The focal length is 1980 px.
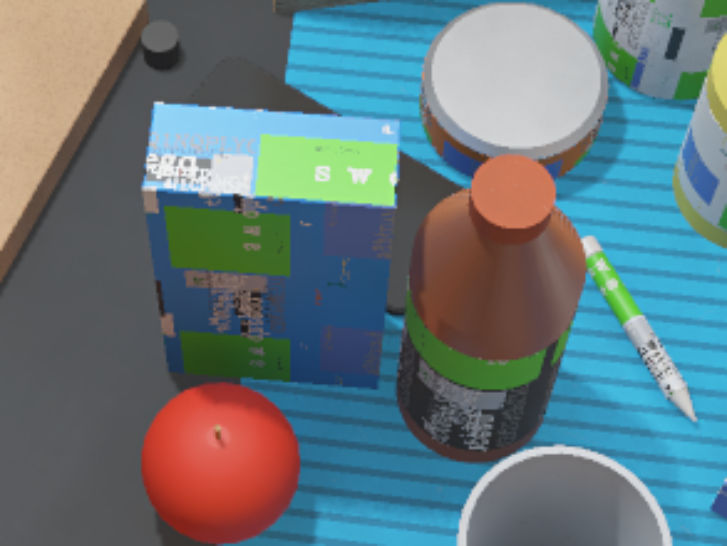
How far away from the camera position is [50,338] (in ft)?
2.908

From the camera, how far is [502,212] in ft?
2.322

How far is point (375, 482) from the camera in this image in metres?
0.862

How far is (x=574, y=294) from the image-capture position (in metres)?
0.754

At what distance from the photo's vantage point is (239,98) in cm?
93.3

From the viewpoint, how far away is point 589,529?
0.794m

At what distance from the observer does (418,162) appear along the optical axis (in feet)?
3.023

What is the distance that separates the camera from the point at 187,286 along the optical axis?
0.797 metres
